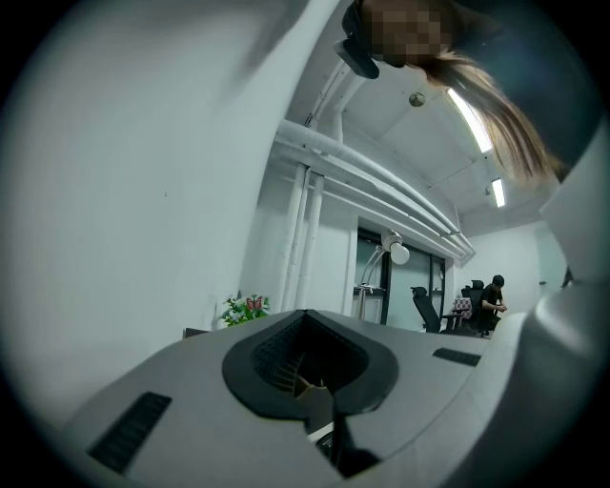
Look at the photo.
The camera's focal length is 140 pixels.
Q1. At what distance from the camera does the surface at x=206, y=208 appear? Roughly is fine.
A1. 18 cm

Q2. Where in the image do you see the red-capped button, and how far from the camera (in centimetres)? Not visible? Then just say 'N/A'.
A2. N/A

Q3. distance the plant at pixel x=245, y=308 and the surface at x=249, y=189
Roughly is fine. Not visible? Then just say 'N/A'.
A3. 46 cm

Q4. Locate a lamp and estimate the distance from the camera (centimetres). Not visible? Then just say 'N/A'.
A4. x=395, y=251, 35 cm

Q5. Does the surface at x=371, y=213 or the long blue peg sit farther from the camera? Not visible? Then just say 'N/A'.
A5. N/A

